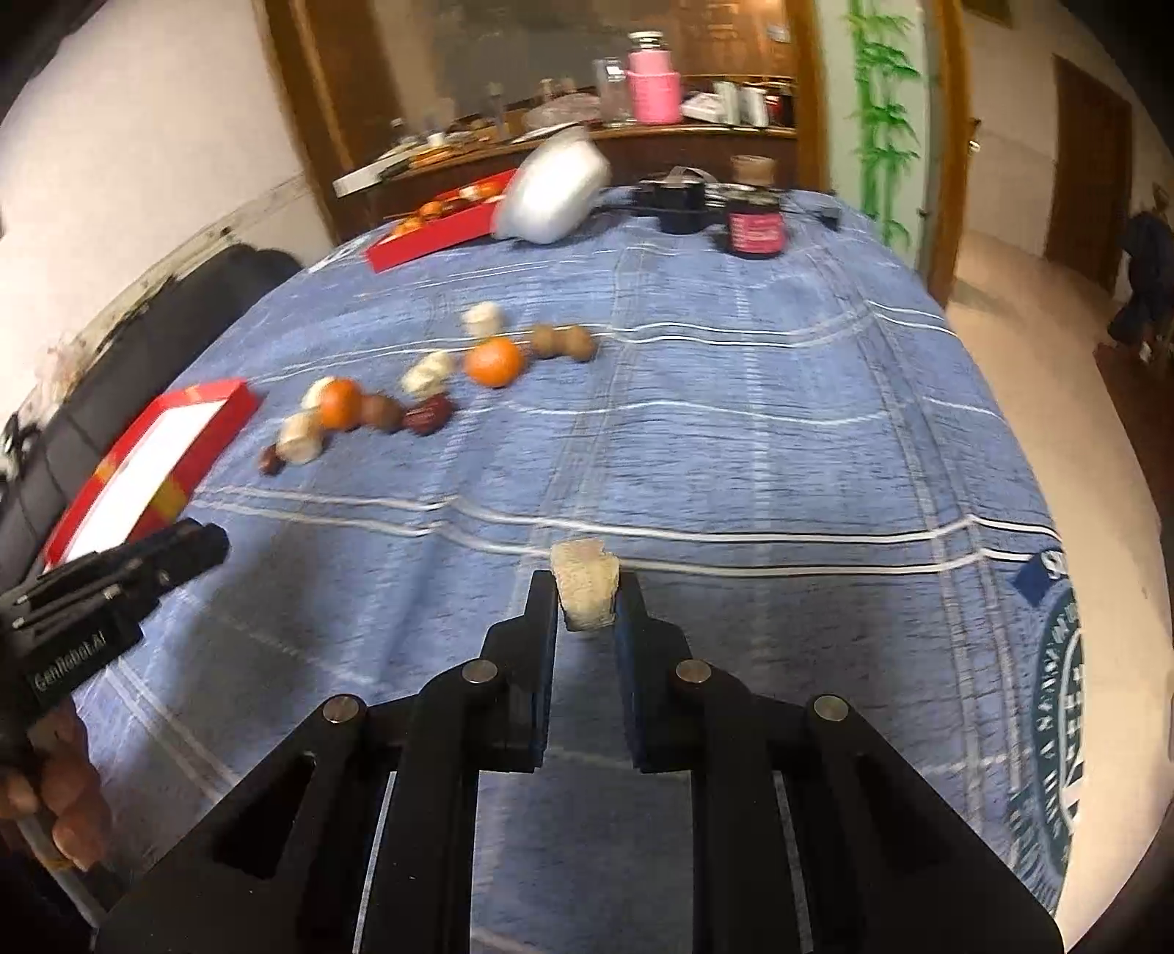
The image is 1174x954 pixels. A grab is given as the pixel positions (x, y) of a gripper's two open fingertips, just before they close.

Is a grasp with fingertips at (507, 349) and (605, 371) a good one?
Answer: No

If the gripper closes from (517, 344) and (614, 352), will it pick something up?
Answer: Yes

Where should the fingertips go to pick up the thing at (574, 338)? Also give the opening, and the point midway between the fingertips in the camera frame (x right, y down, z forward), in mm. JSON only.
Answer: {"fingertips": [[503, 347], [629, 351]], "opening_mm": 82, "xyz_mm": [-11, -78, 261]}

